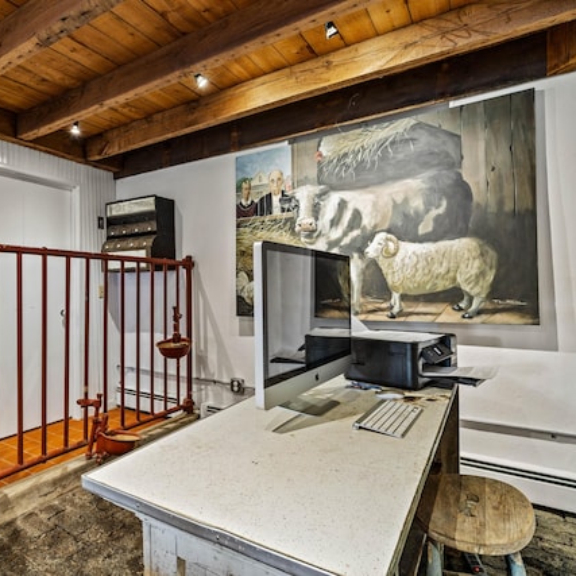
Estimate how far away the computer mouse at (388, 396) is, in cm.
155.1
